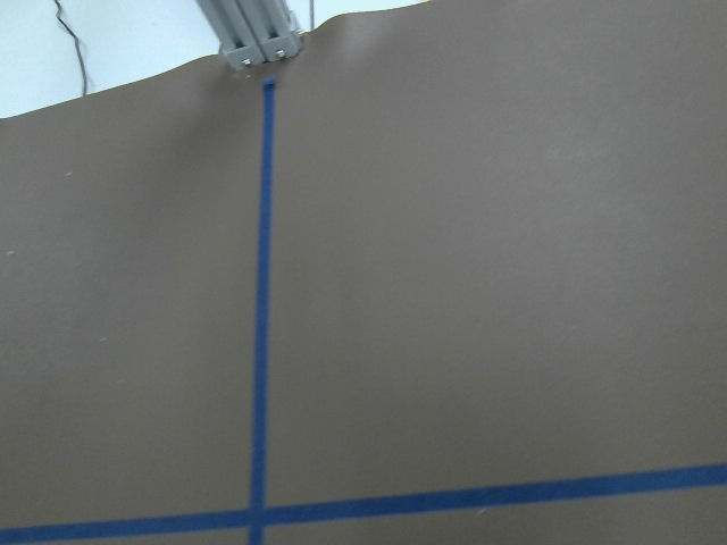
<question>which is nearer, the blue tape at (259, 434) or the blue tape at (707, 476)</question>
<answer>the blue tape at (707, 476)</answer>
